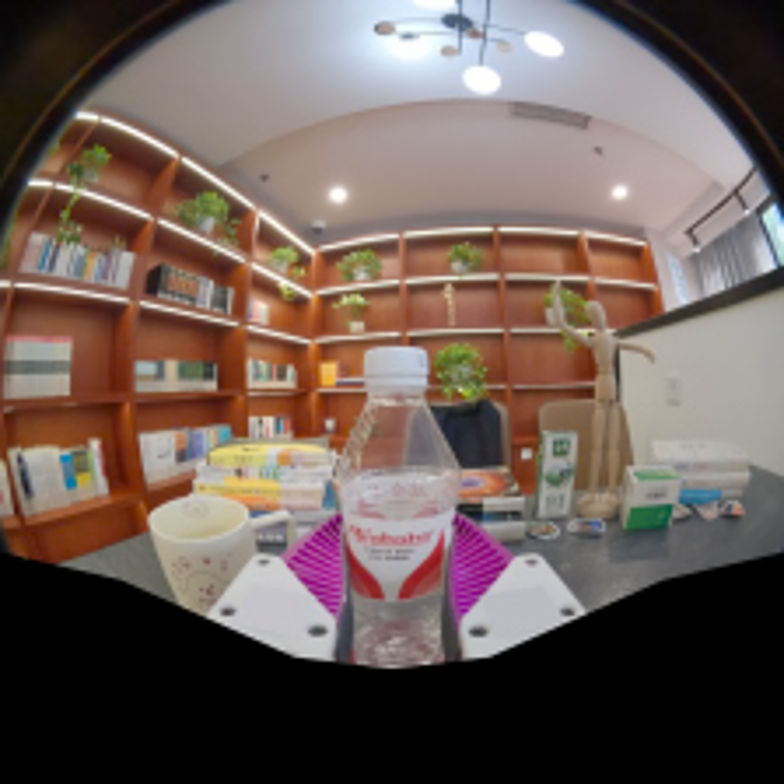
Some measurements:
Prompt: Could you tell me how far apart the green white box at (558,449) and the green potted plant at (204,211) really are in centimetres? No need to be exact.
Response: 188

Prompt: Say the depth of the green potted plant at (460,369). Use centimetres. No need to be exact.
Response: 218

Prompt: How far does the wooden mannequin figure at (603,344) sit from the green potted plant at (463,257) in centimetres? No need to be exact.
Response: 206

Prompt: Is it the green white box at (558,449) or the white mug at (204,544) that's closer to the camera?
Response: white mug

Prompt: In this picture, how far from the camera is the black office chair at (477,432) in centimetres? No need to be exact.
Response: 98

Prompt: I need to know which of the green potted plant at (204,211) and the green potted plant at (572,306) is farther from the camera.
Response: green potted plant at (572,306)

